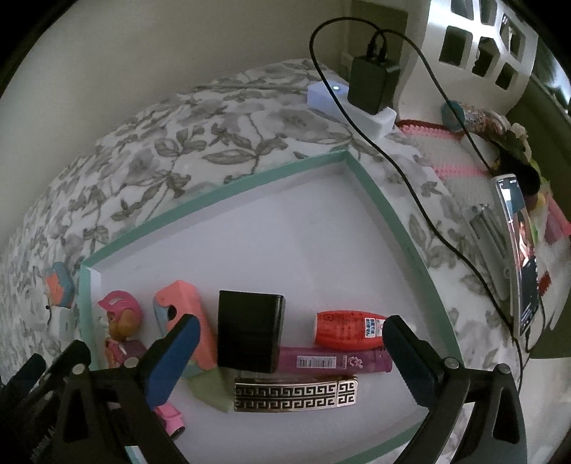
how much farther the black charger seen at x=369, y=84 is than pixel x=258, y=366	5.0 centimeters
how much farther the white power strip seen at x=349, y=107 is than the gold-and-black hair clip seen at x=296, y=393	9.9 centimeters
how much farther pixel x=464, y=165 is than the red tube seen at x=347, y=328	9.6 centimeters
how much farther pixel x=184, y=172 is than the black box seen at x=250, y=332	9.3 centimeters
d(the red tube seen at x=347, y=328, the black box seen at x=250, y=332)	6.2 centimeters
pixel x=347, y=329 z distance from camera	13.3 centimeters
direct distance the black charger seen at x=369, y=84–the gold-and-black hair clip seen at x=296, y=393	28.2 centimeters
